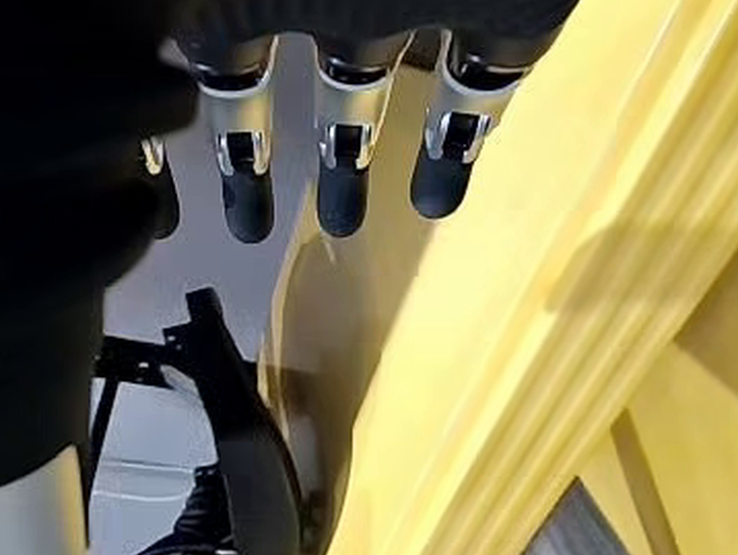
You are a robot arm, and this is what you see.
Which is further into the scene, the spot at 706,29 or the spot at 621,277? spot at 621,277
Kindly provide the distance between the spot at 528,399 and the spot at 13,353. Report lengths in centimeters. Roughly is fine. 23
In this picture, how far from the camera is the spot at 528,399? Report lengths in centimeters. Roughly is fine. 26
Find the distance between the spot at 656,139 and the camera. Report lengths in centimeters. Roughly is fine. 22
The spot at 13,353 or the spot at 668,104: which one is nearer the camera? spot at 13,353
